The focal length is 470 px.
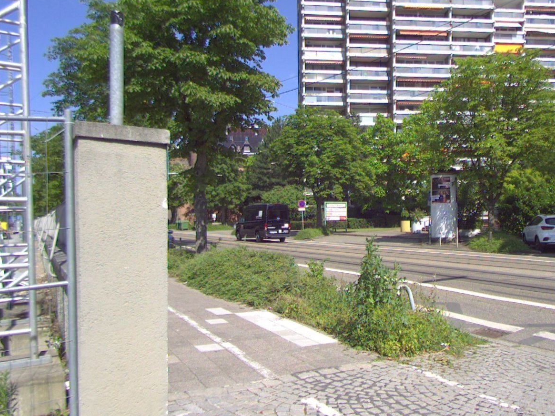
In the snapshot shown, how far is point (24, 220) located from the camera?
3.88 meters

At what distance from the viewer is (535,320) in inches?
270

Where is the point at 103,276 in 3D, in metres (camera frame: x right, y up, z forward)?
(-0.95, -0.36, 2.70)

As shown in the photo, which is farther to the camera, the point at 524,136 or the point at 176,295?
the point at 524,136

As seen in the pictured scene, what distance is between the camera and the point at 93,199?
107 inches

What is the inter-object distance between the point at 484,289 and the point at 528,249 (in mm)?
11350

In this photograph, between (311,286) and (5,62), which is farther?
(311,286)

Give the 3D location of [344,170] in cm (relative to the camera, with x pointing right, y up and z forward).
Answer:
(552, 297, 3816)

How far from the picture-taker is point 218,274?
1029 cm

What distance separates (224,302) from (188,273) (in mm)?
3237

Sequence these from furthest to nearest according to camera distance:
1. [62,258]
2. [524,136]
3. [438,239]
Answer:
[438,239] → [524,136] → [62,258]

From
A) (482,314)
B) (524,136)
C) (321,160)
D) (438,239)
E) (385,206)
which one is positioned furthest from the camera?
(385,206)

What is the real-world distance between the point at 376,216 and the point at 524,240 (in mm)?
30750

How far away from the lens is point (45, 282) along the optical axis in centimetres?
265

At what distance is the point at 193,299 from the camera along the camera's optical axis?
8854 millimetres

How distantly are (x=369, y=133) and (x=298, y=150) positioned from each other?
14.0 meters

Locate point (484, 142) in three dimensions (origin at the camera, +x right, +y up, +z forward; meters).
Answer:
(9.92, 3.03, 21.65)

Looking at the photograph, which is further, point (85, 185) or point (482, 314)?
point (482, 314)

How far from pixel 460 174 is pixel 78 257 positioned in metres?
26.3

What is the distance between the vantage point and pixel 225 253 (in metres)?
11.0

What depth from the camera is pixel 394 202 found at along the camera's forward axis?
160ft

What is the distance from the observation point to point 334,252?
62.9 ft

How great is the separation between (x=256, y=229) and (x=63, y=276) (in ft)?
96.6
